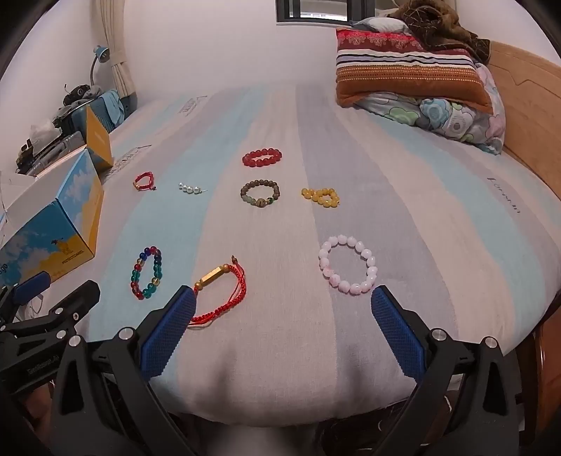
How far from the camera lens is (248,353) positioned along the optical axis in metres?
0.17

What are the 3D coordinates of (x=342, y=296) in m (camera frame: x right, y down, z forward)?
(0.056, 0.067, 0.205)

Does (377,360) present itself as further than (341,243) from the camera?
No

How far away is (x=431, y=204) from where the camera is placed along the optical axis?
1.002 ft

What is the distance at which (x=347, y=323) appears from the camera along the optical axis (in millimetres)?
184

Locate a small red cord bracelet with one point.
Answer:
(144, 181)

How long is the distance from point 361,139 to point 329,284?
443 mm

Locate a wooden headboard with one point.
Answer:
(526, 116)

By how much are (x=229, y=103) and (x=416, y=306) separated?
1008 mm

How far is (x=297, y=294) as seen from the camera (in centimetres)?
20.8

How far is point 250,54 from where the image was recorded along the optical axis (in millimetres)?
913

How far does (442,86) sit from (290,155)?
663 mm

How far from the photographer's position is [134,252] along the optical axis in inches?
9.69

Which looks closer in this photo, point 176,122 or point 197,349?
point 197,349

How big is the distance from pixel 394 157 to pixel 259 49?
1038 millimetres

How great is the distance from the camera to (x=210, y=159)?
0.43 metres

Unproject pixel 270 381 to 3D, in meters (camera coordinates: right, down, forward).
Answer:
(-0.013, 0.127, 0.148)

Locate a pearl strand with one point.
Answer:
(191, 188)

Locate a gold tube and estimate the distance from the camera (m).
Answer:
(211,276), 0.217 m

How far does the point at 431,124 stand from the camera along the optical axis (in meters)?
0.64

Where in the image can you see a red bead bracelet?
(262,157)

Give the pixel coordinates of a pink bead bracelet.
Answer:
[348,264]
